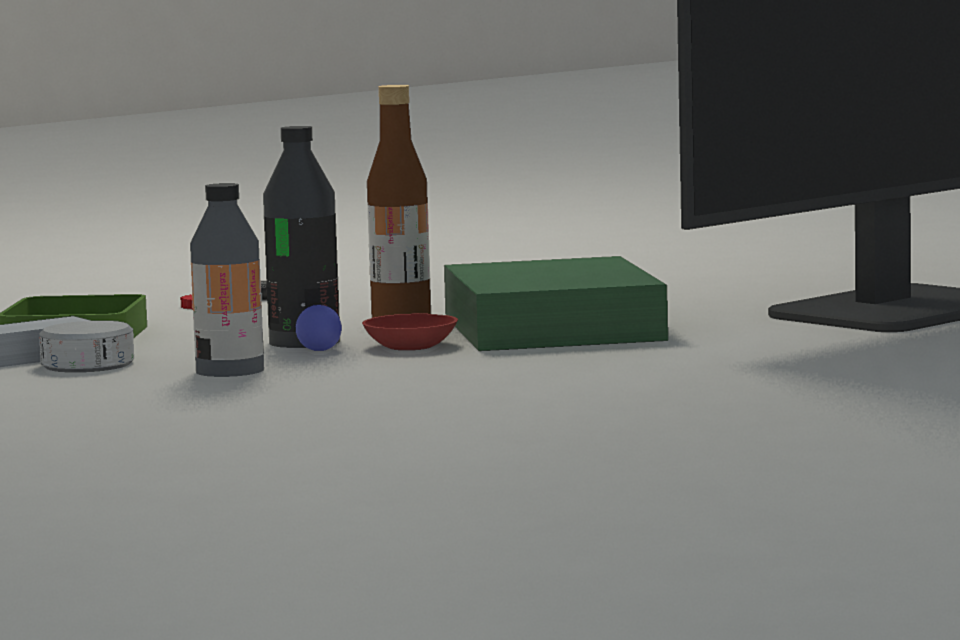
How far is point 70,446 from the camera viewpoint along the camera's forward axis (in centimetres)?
216.0

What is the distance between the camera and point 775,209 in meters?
2.56

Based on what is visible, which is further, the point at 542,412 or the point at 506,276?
the point at 506,276

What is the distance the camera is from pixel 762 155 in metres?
2.54

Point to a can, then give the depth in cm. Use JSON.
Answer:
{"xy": [86, 346], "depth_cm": 248.8}

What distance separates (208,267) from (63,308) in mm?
372

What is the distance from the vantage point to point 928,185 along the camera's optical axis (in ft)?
8.90

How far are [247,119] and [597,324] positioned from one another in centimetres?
276.3

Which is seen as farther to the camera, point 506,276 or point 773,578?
point 506,276

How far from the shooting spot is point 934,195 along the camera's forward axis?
3.67 meters

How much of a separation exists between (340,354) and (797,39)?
1.683 feet

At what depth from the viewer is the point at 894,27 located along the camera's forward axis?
104.49 inches

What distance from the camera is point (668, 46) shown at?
21.535ft

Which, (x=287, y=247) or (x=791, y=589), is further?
(x=287, y=247)

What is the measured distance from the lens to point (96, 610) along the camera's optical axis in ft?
5.45

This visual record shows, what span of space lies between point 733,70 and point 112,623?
1.06 meters

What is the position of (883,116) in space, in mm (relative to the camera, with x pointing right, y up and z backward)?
(387, 195, -2655)

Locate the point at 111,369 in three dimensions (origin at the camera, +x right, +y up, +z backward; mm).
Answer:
(-333, -45, -2505)
